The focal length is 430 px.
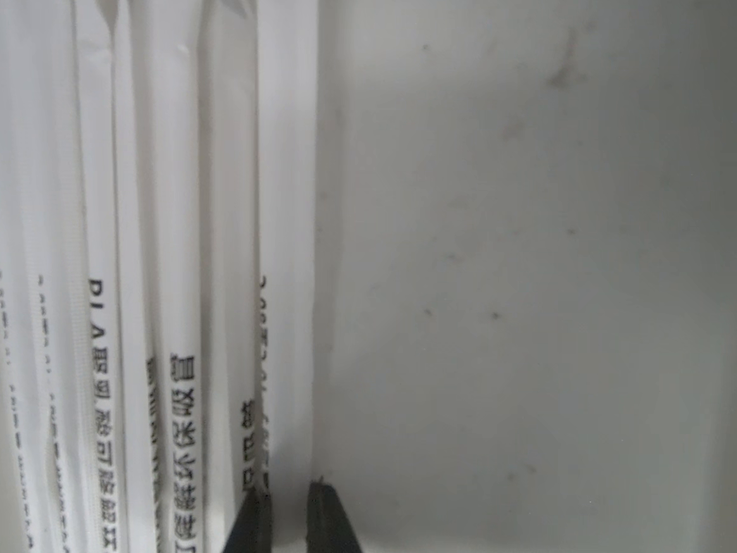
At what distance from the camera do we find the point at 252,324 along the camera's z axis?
94 mm

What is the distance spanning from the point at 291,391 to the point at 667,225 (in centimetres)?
7.8

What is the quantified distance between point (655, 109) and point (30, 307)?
0.137 meters

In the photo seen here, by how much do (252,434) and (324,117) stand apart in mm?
68

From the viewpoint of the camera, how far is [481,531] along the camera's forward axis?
0.102 m

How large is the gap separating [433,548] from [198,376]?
0.065 meters

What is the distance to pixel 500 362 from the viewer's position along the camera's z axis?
95mm

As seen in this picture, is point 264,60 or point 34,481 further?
point 34,481

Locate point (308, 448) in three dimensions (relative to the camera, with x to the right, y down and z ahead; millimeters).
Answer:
(-15, 37, 98)

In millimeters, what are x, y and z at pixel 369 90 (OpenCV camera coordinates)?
(-1, -34, 85)

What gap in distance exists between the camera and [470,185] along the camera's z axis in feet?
0.290

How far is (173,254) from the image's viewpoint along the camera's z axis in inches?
3.43

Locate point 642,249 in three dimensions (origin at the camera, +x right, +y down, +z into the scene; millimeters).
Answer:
(49, -5, 90)

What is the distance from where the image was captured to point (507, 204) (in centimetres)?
8.9

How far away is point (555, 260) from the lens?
0.298ft

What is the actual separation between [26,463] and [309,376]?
8.2cm

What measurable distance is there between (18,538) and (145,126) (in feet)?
0.371

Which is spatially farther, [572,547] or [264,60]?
[572,547]

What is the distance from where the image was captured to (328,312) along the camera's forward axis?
95mm

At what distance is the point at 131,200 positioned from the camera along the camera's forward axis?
84 millimetres
